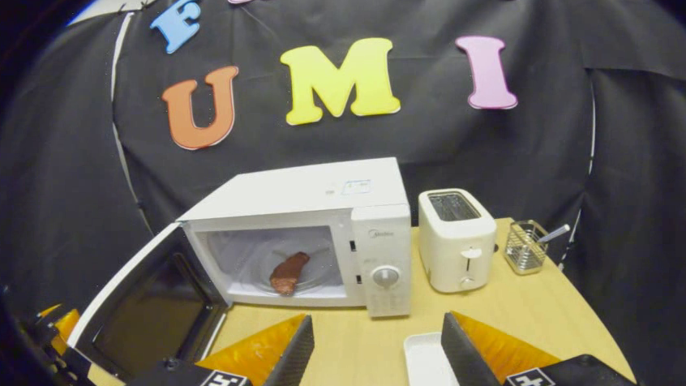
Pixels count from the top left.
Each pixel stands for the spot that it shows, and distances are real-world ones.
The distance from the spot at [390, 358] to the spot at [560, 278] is 429 mm.
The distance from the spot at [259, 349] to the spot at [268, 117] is 810 mm.
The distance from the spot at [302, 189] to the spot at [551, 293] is 576 mm.
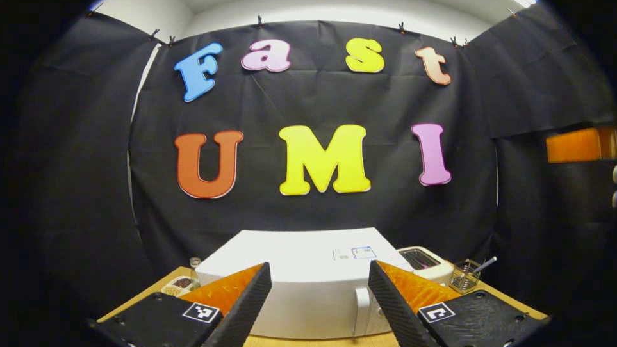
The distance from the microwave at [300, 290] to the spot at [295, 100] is 726 mm.
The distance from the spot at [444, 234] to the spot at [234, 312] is 901 mm.
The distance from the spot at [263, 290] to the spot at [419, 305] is 100 mm.
